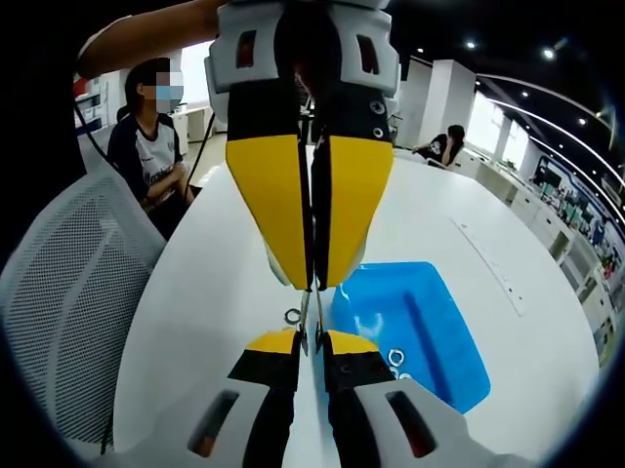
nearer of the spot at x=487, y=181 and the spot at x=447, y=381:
spot at x=447, y=381
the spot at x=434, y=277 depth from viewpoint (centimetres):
19.8
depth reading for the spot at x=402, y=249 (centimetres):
31.0
